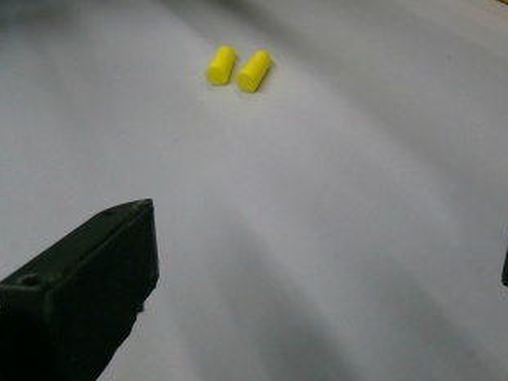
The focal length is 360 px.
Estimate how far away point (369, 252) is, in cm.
13.3
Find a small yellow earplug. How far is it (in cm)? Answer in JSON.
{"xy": [249, 76], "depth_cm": 18.5}
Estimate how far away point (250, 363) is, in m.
0.118
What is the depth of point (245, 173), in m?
0.162
